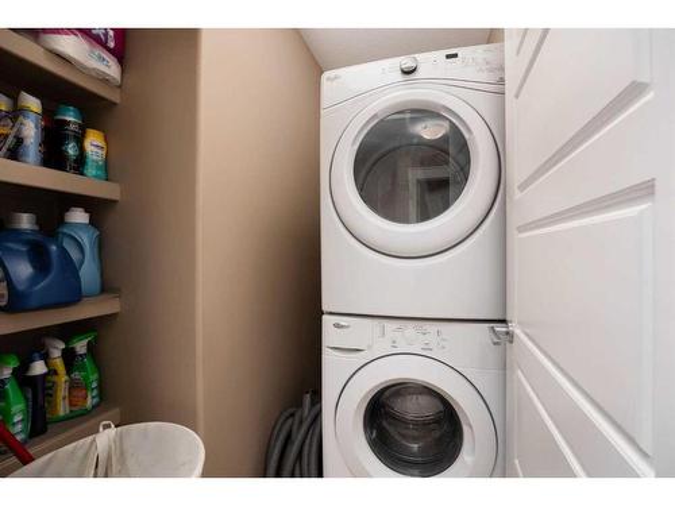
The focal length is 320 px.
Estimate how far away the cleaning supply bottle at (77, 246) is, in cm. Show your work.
Edges: (66, 210), (102, 291)
Actual size ≈ 27.5 cm
Apparent size = √((102 - 66)² + (291 - 210)²) = 89 px
Distance from the camera = focal length · actual size / apparent size = 320 · 27.5 / 89 = 98.9 cm
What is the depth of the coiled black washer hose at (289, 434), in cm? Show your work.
Edges: (307, 392), (307, 477)
Actual size ≈ 37.1 cm
Apparent size = 477 - 392 = 85 px
Distance from the camera = focal length · actual size / apparent size = 320 · 37.1 / 85 = 139.7 cm
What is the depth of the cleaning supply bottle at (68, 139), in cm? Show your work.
Edges: (69, 105), (67, 172)
Actual size ≈ 20.1 cm
Apparent size = √((69 - 67)² + (172 - 105)²) = 67 px
Distance from the camera = focal length · actual size / apparent size = 320 · 20.1 / 67 = 96.0 cm
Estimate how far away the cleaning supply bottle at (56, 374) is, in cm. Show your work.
Edges: (55, 337), (59, 420)
Actual size ≈ 24.4 cm
Apparent size = √((59 - 55)² + (420 - 337)²) = 83 px
Distance from the camera = focal length · actual size / apparent size = 320 · 24.4 / 83 = 94.1 cm
